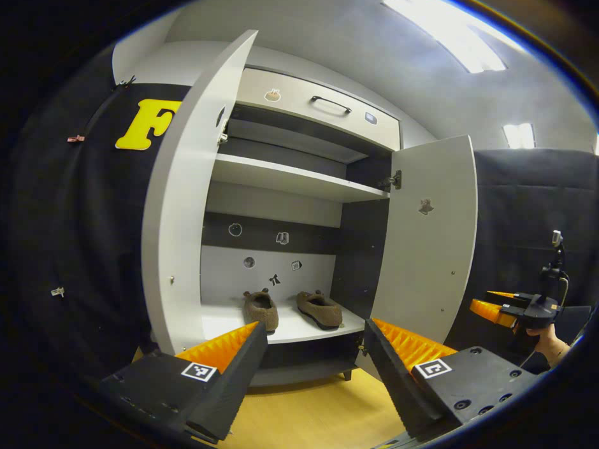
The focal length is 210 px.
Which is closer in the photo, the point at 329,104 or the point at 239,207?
the point at 329,104

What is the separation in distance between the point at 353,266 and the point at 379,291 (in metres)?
0.167

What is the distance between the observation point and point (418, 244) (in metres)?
0.438

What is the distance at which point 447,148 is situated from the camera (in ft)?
1.219

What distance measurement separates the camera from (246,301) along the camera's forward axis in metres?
0.553

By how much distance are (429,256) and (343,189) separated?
1.027 feet

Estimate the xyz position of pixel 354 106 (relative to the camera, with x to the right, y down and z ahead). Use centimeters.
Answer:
(16.2, -41.7, 51.3)

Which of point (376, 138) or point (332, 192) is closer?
point (376, 138)

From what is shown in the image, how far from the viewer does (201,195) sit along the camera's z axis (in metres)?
0.308

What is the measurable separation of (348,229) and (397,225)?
251 millimetres

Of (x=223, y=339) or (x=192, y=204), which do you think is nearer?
(x=223, y=339)

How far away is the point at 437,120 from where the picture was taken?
2.041m

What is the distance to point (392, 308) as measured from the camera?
0.469 meters

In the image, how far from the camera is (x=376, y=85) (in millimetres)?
1764

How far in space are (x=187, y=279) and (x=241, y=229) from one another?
43.9cm

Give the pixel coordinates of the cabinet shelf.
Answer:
[288, 329]

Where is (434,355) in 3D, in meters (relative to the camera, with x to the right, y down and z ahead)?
(0.073, 0.083, 0.071)

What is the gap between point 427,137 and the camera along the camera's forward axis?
7.394 ft
